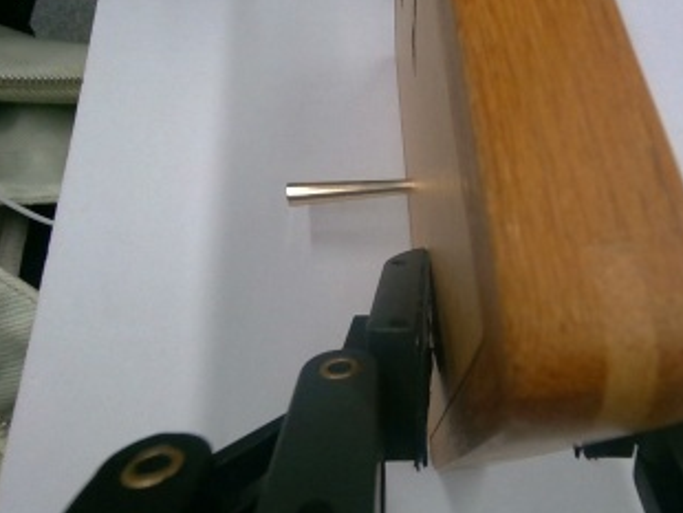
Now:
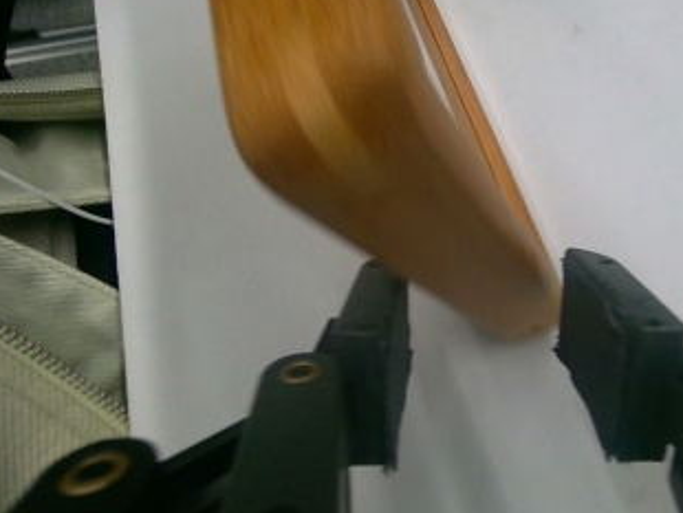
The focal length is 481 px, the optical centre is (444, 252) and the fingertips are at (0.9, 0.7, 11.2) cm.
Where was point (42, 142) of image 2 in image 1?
[18, 122]
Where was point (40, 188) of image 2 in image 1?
out of view
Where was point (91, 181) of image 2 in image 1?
[54, 176]
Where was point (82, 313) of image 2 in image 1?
[5, 320]
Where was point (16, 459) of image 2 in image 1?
out of view
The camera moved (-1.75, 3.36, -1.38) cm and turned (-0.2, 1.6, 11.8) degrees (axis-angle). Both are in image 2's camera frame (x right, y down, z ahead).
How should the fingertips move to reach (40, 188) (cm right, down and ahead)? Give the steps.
Same point in image 1: out of view, so can't triangulate
Depth by eye ≈ 19.7 cm
Right of the camera ≈ -16.7 cm
Down from the camera ≈ -2.7 cm
Offset = (right, down, depth) - fingertips = (-16.7, -2.7, 19.7) - (0.9, 0.7, 11.2) = (-17.6, -3.4, 8.5) cm
Between the fingers? no
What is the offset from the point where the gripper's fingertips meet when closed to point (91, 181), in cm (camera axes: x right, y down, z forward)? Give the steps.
Same point in image 1: (54, 176)
Lens distortion: small
With the camera's turn undone = (54, 176) rotated by (0.2, -1.6, -11.8) degrees = (23, 257)
Disparity in y = 257 - 181 = 76 px
Pixels from centre = 257 - 252 = 5 px
Depth = (focal length · move down - pixels from centre · move ahead) / disparity = (481 · 3.36 - 5 · (-1.38)) / 76 = (1616.16 - (-6.9)) / 76 = 1623.06 / 76 = 21.4 cm
Right of the camera ≈ -15.9 cm
Down from the camera ≈ -3.2 cm
Offset = (right, down, depth) - fingertips = (-15.9, -3.2, 21.4) - (0.9, 0.7, 11.2) = (-16.8, -3.9, 10.2) cm
Between the fingers? no
